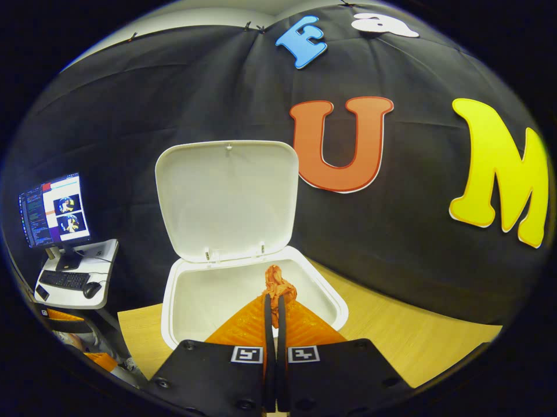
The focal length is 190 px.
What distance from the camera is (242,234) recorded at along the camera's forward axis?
0.881ft

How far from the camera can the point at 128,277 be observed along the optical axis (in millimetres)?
709

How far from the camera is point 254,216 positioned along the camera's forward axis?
26.4 centimetres

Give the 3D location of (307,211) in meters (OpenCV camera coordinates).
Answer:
(0.089, 0.009, 0.567)

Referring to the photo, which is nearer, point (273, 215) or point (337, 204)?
point (273, 215)

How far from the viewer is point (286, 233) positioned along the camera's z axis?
11.55 inches

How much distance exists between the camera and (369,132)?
15.12 inches

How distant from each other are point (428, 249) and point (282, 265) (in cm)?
36.2

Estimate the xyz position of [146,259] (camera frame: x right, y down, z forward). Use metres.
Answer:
(-0.712, 0.308, 0.773)

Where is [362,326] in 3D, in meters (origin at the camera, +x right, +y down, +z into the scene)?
(0.225, 0.351, 0.352)

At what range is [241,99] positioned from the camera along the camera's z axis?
2.164 ft

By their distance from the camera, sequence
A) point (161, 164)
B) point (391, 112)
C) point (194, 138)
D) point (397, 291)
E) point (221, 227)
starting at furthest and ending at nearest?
point (194, 138) → point (397, 291) → point (391, 112) → point (221, 227) → point (161, 164)

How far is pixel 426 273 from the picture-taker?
331mm

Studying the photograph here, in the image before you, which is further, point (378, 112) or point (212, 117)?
point (212, 117)

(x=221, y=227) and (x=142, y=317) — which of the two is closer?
(x=221, y=227)

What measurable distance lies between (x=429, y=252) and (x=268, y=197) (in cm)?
41.3

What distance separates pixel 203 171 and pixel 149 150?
769 millimetres

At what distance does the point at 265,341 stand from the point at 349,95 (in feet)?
1.874

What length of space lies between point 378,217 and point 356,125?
274 millimetres

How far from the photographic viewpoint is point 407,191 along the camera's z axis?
0.352 meters

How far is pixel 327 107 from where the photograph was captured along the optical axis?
44.7 cm

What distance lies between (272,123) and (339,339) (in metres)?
0.700

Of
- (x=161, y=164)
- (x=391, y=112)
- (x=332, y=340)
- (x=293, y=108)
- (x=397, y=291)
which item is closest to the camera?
(x=332, y=340)
